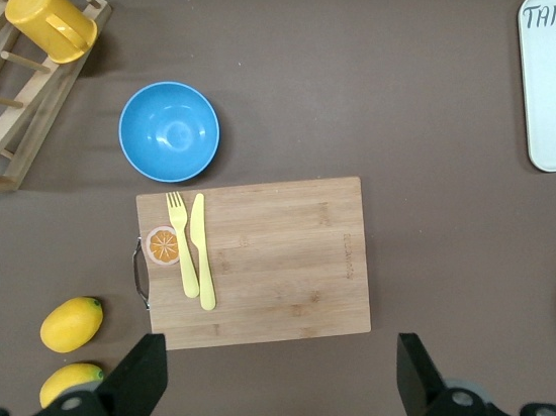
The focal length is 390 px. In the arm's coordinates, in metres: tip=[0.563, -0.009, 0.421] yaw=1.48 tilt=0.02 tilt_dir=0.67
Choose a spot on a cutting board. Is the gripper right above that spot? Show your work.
Cutting board: pixel (285, 240)
Going straight down, the gripper lands at: (297, 208)
Gap right in the image ≈ -0.019 m
Gap up in the image ≈ -0.048 m
Image right, in the arm's axes = (cos(yaw), sin(yaw)) = (cos(1.48), sin(1.48)) = (0.091, 0.996)
Image up, in the arm's axes = (-sin(yaw), cos(yaw)) = (-0.996, 0.091)
Move = gap right * image right + gap up * image up = -0.019 * (0.091, 0.996) + (-0.048) * (-0.996, 0.091) = (0.046, -0.023) m
Target = tip + move = (0.563, -0.009) + (0.046, -0.023) = (0.609, -0.032) m
Length of the move = sqrt(0.046^2 + (-0.023)^2) = 0.051 m
Lined up (within 0.02 m)? 0.051 >= 0.02, so no
